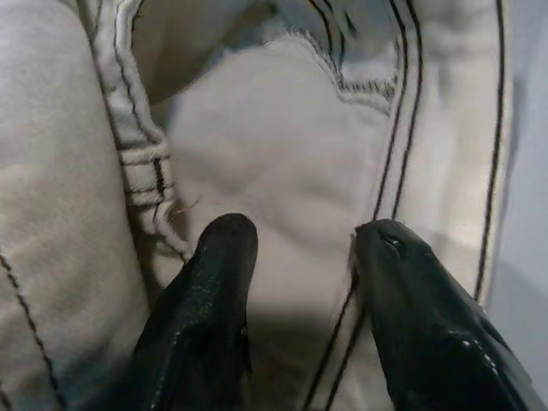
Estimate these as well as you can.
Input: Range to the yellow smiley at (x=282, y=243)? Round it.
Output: I don't see a yellow smiley.
Input: At which pixel can you see any stitched fabric, and how far away, in millimetres?
Output: (x=282, y=145), 117 millimeters
